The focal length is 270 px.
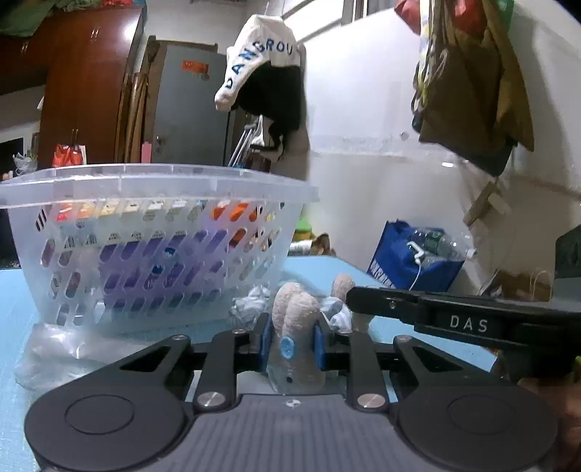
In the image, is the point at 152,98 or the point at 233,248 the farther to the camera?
the point at 152,98

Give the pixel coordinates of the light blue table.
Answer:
[14, 309]

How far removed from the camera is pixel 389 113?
0.826 metres

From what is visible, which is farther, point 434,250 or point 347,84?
point 347,84

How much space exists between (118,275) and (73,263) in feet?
0.124

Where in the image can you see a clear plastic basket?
[156, 232]

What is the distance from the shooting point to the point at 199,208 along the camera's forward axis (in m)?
0.186

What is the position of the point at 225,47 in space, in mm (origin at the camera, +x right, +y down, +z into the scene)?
(-712, -2310, 2238)

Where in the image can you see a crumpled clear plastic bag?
[54,348]

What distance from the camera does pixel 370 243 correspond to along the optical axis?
3.184 feet

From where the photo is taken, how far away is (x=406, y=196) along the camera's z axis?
32.02 inches

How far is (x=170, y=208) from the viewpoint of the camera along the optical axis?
174mm

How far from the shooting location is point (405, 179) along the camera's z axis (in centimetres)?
80.7

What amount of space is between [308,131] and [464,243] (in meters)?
0.959

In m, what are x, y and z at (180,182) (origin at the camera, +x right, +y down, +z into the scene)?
(-0.071, -0.049, 0.161)

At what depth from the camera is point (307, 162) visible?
4.226ft

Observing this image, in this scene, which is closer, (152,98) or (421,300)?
(421,300)

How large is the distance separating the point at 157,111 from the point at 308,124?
1696mm

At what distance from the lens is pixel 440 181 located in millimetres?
695

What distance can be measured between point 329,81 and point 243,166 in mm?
896

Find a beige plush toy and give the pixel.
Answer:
[296,316]

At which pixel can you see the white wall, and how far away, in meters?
[363,108], 0.931 meters
